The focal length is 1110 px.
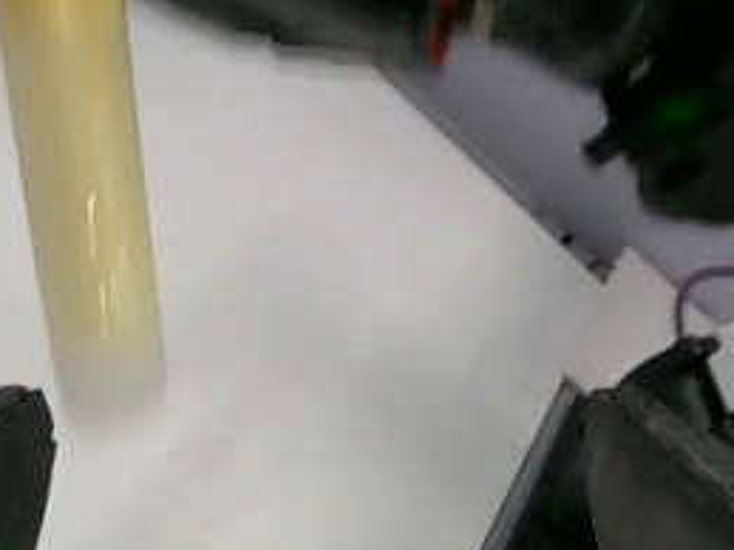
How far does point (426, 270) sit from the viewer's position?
726mm

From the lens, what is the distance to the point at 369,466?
594mm

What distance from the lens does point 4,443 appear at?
0.132 meters

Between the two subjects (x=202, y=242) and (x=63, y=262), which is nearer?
(x=63, y=262)

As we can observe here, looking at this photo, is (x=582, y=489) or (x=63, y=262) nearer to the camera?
(x=63, y=262)

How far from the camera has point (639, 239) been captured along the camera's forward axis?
874mm

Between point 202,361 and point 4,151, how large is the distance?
0.492ft

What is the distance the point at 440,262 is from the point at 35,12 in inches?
22.48

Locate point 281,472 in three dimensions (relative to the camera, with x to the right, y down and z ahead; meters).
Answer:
(-0.043, 0.099, 0.557)

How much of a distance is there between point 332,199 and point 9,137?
8.33 inches

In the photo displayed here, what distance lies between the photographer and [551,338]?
76.0cm

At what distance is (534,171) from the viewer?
0.881m

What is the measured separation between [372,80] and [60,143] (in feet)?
2.139

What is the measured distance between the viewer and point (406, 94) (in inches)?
33.77

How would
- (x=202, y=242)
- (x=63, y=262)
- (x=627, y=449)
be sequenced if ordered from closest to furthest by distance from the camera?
(x=627, y=449) → (x=63, y=262) → (x=202, y=242)

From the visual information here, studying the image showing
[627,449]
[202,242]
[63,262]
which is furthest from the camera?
[202,242]

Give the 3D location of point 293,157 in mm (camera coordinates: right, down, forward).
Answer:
(-47, -75, 713)

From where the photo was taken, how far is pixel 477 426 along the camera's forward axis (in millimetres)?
664

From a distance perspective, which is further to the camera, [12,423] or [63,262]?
[63,262]

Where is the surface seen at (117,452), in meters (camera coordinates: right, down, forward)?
(-0.115, 0.081, 0.507)

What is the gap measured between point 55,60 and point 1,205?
1.299ft

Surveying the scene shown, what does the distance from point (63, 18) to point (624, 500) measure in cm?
11.5

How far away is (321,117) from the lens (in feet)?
2.486
